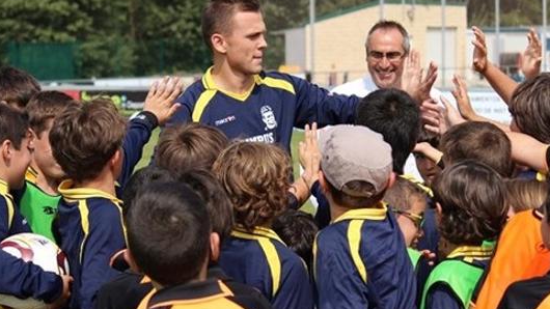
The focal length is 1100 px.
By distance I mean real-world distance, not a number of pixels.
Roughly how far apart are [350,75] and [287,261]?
3071 centimetres

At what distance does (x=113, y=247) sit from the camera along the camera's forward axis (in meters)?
4.72

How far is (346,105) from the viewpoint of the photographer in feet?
21.1

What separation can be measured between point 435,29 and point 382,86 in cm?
2922

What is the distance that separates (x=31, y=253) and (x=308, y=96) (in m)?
2.23

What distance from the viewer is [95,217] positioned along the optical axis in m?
4.78

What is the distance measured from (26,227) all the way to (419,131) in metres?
2.07

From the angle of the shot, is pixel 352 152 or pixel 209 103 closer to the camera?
pixel 352 152

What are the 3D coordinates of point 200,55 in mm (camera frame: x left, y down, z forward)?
(4075, -5443, 60433)

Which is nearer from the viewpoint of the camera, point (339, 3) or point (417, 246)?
point (417, 246)

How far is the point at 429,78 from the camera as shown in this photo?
647 centimetres

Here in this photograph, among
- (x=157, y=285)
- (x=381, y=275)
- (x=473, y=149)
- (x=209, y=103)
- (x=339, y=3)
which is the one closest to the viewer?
(x=157, y=285)

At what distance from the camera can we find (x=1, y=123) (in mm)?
5160

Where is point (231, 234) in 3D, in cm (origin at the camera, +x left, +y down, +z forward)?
(18, 33, 448)

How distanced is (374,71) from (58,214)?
11.3 ft

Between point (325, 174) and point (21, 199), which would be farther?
point (21, 199)

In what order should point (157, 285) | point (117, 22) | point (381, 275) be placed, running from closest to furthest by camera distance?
point (157, 285) < point (381, 275) < point (117, 22)

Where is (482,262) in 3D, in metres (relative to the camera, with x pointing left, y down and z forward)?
(-0.86, 0.45, 4.59)

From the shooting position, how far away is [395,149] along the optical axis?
17.8 feet

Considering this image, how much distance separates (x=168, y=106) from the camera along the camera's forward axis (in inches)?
226

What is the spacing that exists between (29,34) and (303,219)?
57.6m

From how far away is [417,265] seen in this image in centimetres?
506

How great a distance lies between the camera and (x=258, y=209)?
448cm
